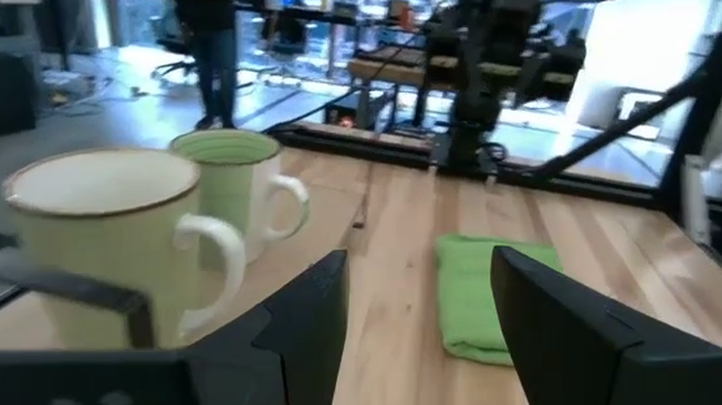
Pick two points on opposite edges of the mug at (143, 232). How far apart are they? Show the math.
True size ≈ 13.6 cm
Edges: (38, 161), (235, 294)
Apparent size = sqrt((235 - 38)^2 + (294 - 161)^2) = 238 px
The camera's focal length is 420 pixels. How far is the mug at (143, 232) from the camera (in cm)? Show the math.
Distance = focal length * true size / apparent size = 420 * 13.6 / 238 = 24.0 cm
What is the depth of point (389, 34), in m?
2.988
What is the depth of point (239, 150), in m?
0.372
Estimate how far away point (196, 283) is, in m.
0.263
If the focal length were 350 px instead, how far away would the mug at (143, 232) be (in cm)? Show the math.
Distance = focal length * true size / apparent size = 350 * 13.6 / 238 = 20.0 cm
